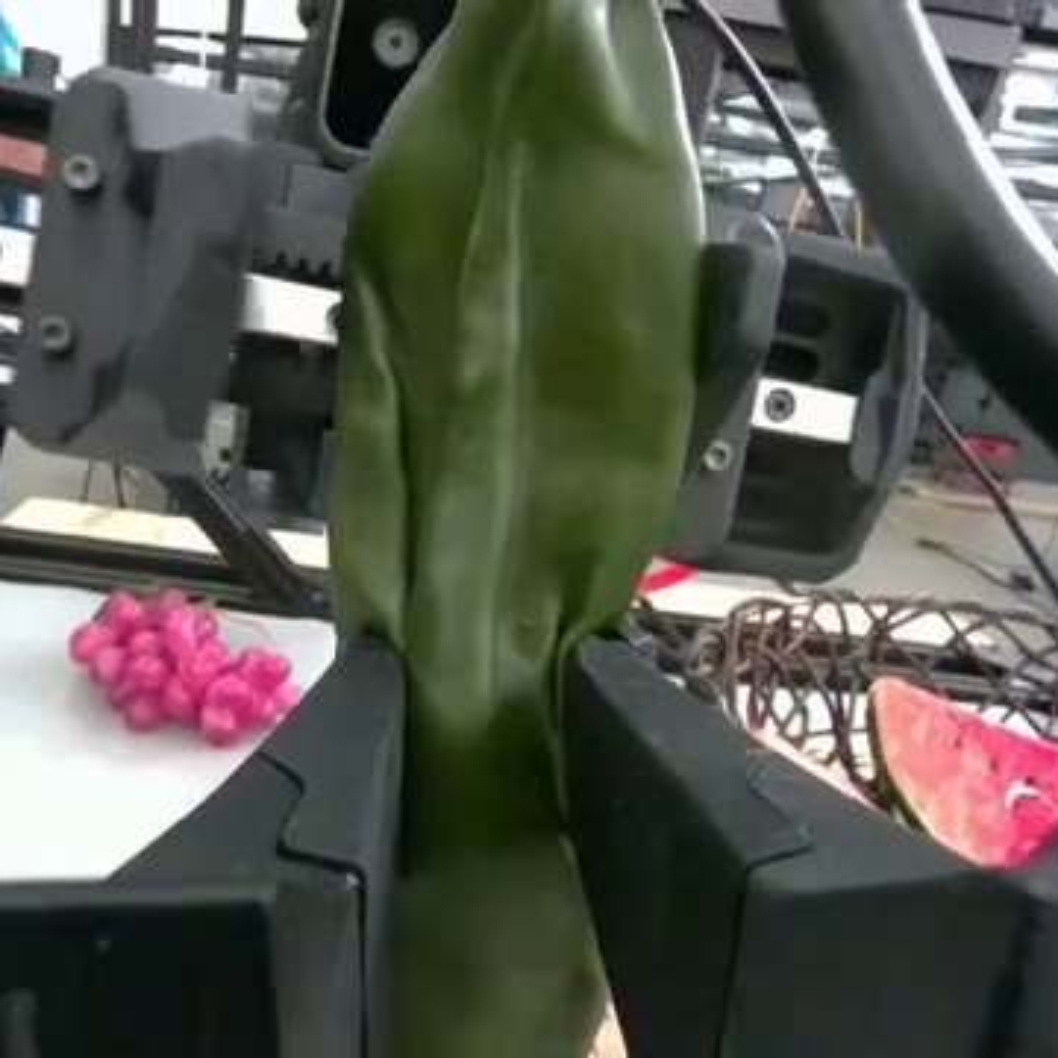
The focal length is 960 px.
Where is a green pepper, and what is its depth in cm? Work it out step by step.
Location: (518, 348)
Opposite edges: (333, 518), (659, 536)
Span in the image = sqrt((659 - 333)^2 + (536 - 518)^2) = 326 px
Real span ≈ 3.4 cm
Distance = focal length * real span / span in the image = 960 * 3.4 / 326 = 10.0 cm
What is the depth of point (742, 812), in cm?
6.5
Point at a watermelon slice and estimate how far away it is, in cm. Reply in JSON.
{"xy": [983, 780], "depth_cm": 38.4}
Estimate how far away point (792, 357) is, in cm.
17.6
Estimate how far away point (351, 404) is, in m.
0.099
